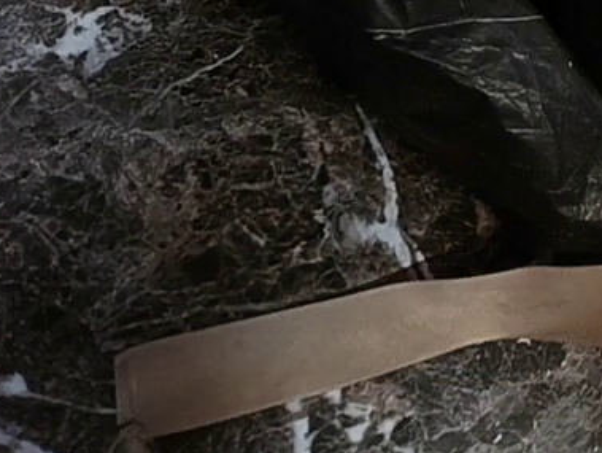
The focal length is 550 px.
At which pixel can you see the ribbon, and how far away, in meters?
(383, 329), 0.163 meters

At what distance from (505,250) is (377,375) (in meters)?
0.07

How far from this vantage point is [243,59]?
176 mm

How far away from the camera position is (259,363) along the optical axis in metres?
0.15

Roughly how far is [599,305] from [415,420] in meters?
0.07

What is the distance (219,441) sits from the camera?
0.14 meters

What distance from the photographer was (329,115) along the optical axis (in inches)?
7.09

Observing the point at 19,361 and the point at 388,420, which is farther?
the point at 388,420

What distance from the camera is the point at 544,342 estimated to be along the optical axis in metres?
0.18

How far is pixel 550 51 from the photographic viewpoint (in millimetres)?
124

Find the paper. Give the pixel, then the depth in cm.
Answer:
(447,43), 12.1 cm

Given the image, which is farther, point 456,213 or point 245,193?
point 456,213

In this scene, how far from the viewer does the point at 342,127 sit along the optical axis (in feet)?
0.59

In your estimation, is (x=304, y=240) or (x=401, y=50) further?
(x=304, y=240)

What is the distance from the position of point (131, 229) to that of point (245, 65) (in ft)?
0.22

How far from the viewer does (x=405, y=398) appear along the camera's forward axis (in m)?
0.16

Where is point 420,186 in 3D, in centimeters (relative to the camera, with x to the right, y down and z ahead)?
(4.1, -1.3, 18.3)

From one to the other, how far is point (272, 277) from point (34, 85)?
0.313 feet

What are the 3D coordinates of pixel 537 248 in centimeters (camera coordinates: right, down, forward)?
(7.6, 0.7, 16.3)
